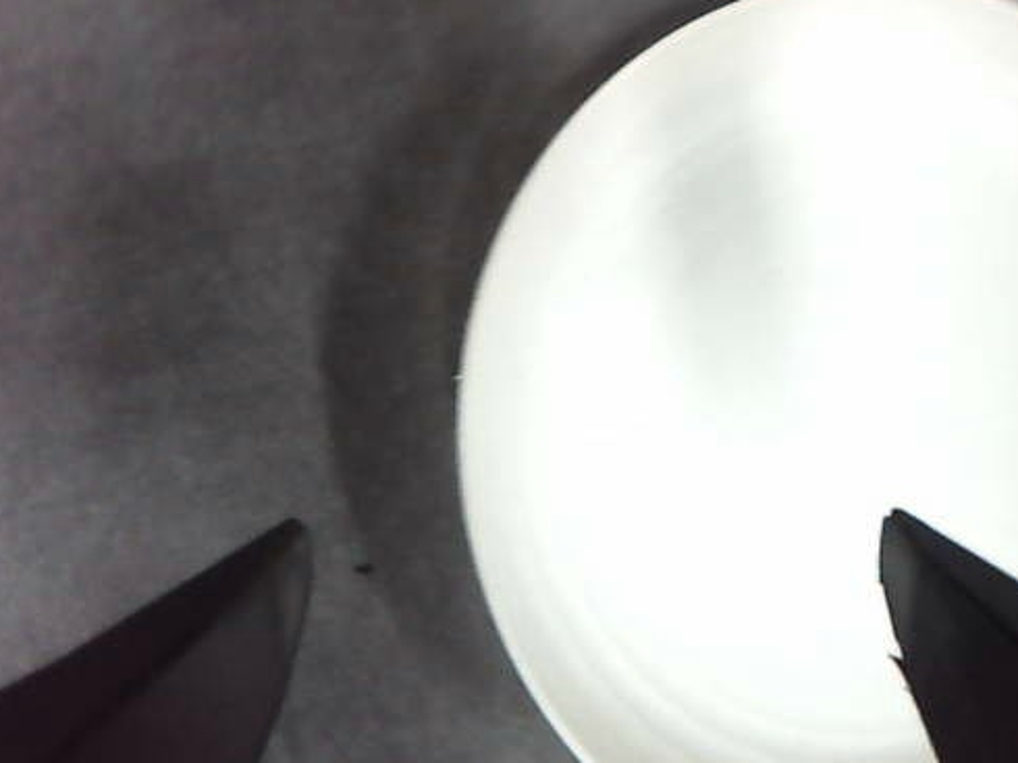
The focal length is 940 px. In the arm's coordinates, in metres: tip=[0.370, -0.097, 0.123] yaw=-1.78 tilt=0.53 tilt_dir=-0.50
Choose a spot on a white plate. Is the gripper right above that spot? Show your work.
White plate: at (877, 246)
Spot straight below the gripper: (539, 506)
Gap right in the picture ≈ 0.086 m
Gap up in the picture ≈ 0.062 m
Picture right, in the arm's axes = (cos(yaw), sin(yaw)) = (cos(-1.78), sin(-1.78)) = (-0.208, -0.978)
Picture up, in the arm's axes = (-sin(yaw), cos(yaw)) = (0.978, -0.208)
Move = gap right * picture right + gap up * picture up = 0.086 * (-0.208, -0.978) + 0.062 * (0.978, -0.208) = (0.043, -0.097) m
New position = tip + move = (0.370, -0.097) + (0.043, -0.097) = (0.413, -0.194) m
Length of the move = sqrt(0.043^2 + (-0.097)^2) = 0.106 m
Lined up (within 0.02 m)? 0.106 >= 0.02, so no
